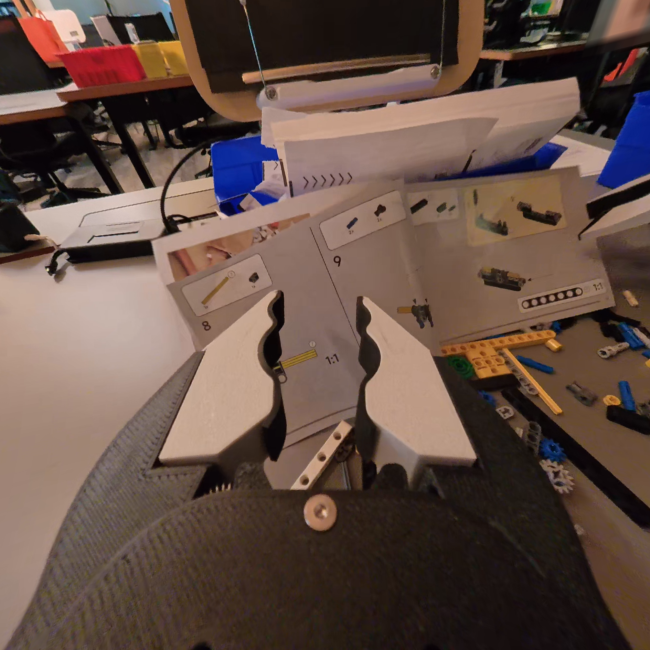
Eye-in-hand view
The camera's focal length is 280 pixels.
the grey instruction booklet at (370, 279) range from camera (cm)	17.4
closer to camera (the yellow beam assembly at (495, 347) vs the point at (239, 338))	point at (239, 338)
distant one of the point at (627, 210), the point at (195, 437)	point at (627, 210)
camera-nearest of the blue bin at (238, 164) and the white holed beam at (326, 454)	white holed beam
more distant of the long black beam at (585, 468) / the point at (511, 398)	point at (511, 398)
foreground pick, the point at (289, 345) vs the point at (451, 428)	point at (451, 428)
